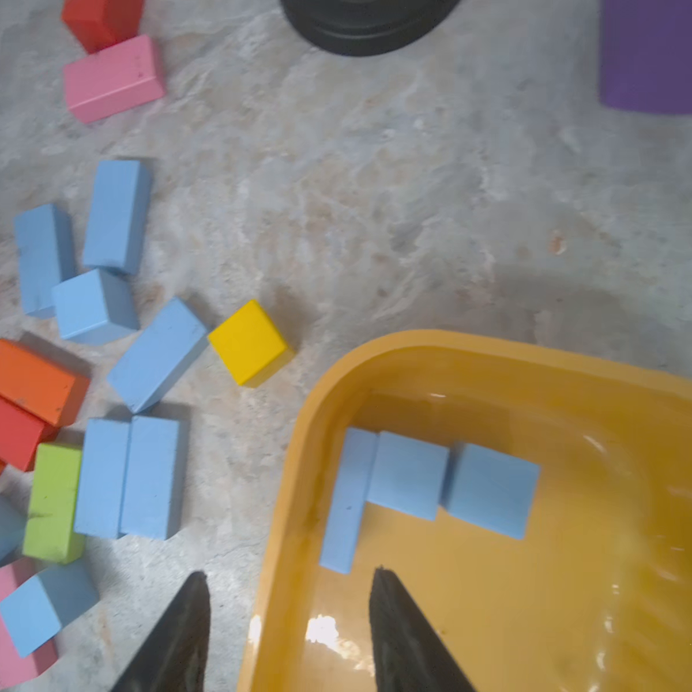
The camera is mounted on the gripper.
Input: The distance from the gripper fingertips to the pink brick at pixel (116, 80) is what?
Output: Right now, the pink brick at pixel (116, 80) is 28.4 cm from the gripper tips.
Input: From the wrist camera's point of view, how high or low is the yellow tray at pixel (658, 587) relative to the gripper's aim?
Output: Seen from the wrist camera, the yellow tray sits off the gripper axis vertically, at 6.0 cm down.
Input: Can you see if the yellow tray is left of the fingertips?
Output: nope
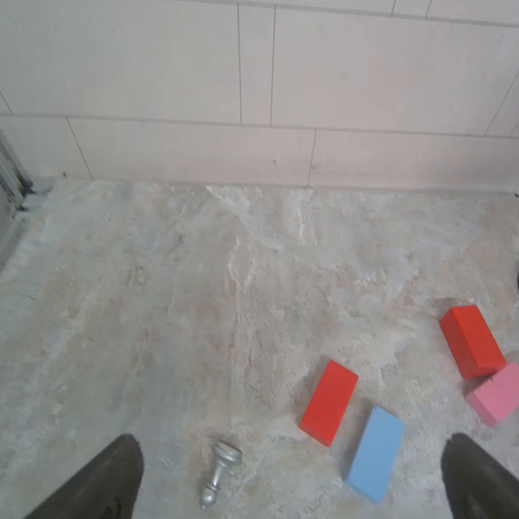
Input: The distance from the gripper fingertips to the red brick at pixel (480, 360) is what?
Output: Right now, the red brick at pixel (480, 360) is 26.0 cm from the gripper tips.
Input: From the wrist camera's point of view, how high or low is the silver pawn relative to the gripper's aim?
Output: Seen from the wrist camera, the silver pawn sits off the gripper axis vertically, at 14.1 cm down.
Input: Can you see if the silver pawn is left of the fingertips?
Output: yep
